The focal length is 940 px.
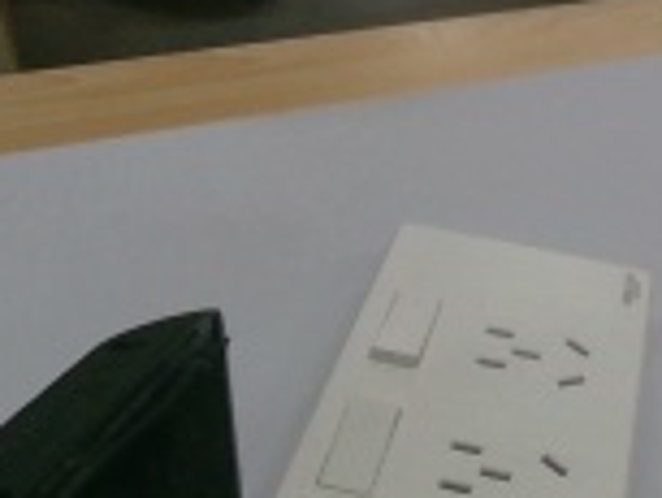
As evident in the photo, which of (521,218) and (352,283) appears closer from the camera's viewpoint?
(352,283)

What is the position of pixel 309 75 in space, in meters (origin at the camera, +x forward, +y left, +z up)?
(0.474, 0.008, 0.084)

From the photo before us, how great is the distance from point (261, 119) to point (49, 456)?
0.340 meters

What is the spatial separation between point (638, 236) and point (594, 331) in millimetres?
86

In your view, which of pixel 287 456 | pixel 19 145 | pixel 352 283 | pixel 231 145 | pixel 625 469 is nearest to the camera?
pixel 625 469

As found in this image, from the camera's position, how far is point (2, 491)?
0.224ft

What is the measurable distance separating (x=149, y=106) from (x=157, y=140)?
0.206ft

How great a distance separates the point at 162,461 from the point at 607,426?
0.187 m

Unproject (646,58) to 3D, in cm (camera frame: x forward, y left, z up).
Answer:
(44.6, -15.5, 9.4)

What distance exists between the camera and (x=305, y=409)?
0.285 meters

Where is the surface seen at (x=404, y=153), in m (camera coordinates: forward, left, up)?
(0.386, -0.031, 0.038)

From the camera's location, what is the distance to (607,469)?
0.234 metres

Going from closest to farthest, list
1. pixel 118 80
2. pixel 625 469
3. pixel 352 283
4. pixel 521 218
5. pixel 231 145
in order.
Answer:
pixel 625 469 → pixel 352 283 → pixel 521 218 → pixel 231 145 → pixel 118 80

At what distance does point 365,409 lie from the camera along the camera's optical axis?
0.825ft

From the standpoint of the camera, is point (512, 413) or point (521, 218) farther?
point (521, 218)

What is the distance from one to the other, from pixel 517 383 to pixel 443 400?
0.071ft

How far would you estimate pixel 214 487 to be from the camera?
0.301 feet

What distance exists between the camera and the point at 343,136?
15.59 inches

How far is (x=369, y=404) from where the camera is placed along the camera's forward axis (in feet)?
0.830

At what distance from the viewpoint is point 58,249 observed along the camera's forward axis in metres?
0.345

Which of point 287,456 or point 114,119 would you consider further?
point 114,119

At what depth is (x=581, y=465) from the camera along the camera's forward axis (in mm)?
235
